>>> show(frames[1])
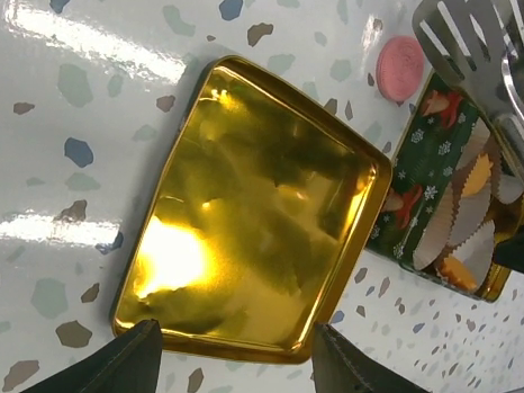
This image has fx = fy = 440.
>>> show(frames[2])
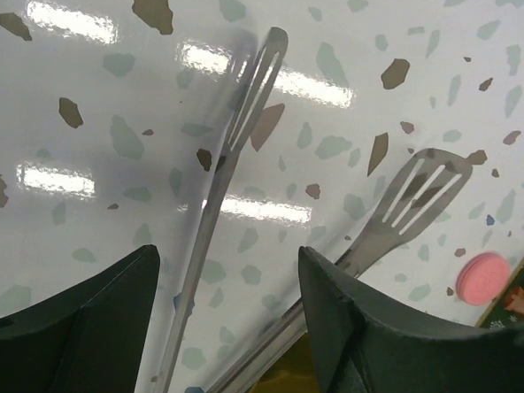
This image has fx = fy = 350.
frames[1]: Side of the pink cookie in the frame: right.
